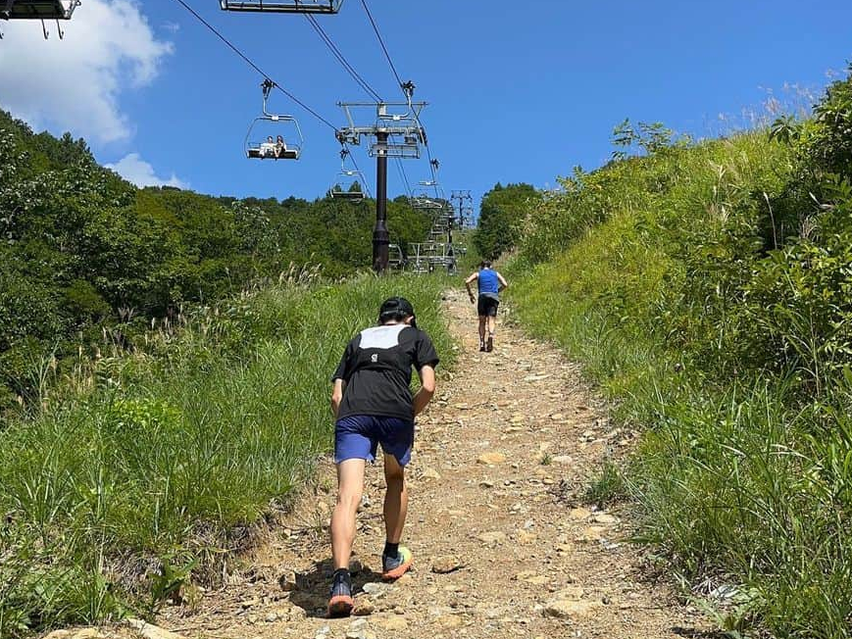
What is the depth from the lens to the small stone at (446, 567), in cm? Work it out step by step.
Edge pixels: (431, 570), (464, 564)
Actual span across the line of sight ≈ 19.2 cm
Span in the image = √((464 - 431)² + (570 - 564)²) = 34 px
Focal length ≈ 700 px
Depth = focal length · actual span / span in the image = 700 · 19.2 / 34 = 395.3 cm
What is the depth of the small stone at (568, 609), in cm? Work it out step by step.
Edge pixels: (544, 606), (598, 606)
Actual span across the line of sight ≈ 24.5 cm
Span in the image = 598 - 544 = 54 px
Depth = focal length · actual span / span in the image = 700 · 24.5 / 54 = 317.6 cm
